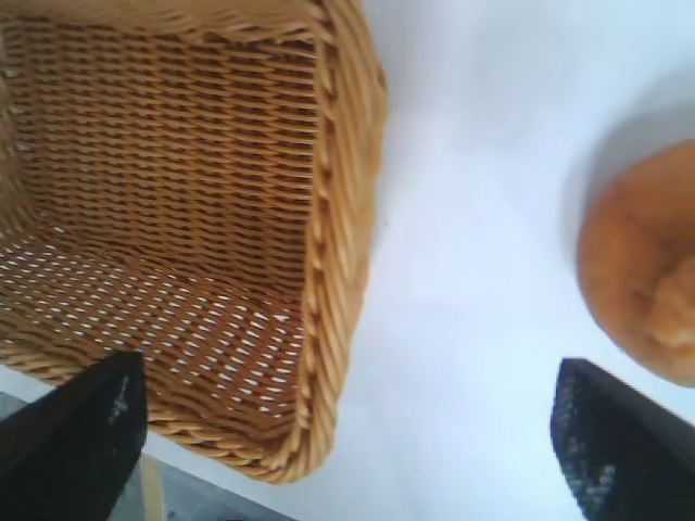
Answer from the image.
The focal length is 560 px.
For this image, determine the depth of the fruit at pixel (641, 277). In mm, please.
Roughly 170 mm from the viewpoint.

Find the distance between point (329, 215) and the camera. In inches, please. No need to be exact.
It's about 6 in away.

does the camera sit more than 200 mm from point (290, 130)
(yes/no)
Yes

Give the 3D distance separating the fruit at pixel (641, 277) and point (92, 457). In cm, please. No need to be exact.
Looks like 15 cm.

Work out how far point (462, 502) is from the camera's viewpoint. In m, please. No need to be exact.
Roughly 0.29 m from the viewpoint.

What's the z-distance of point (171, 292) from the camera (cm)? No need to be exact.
The camera is 29 cm from point (171, 292).

